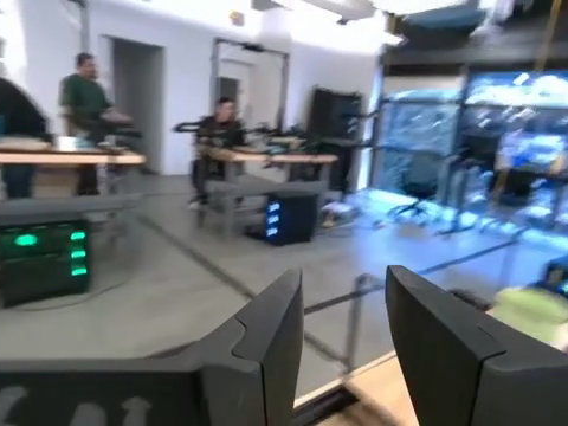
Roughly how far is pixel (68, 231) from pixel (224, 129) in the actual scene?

1.8 meters

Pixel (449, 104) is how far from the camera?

4.7 meters

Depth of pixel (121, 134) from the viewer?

2.9 meters

